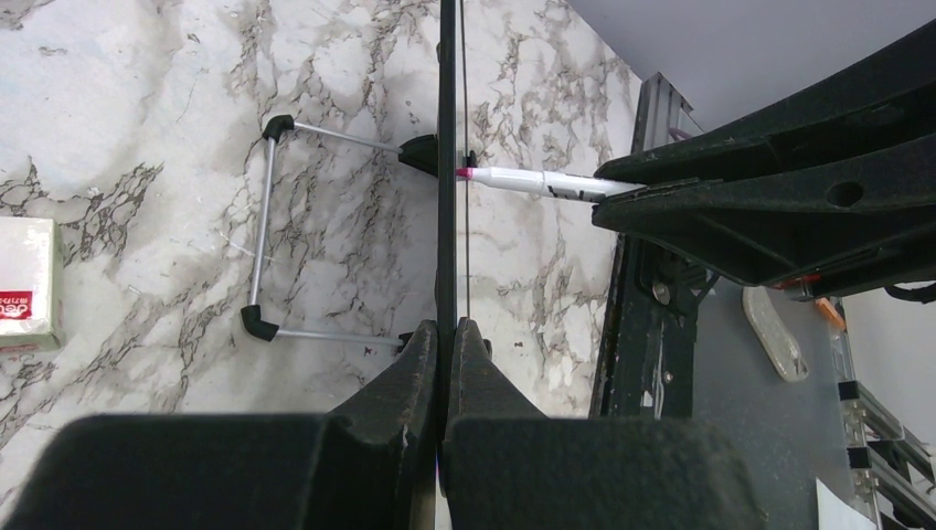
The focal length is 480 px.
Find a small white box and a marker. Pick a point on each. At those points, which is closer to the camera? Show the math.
Small white box: at (30, 237), depth ≈ 21.0 cm
Marker: at (544, 182), depth ≈ 18.3 cm
Compare the depths: 18.3 < 21.0
Answer: marker
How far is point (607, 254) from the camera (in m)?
0.524
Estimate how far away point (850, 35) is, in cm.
63.7
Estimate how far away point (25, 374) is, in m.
0.220
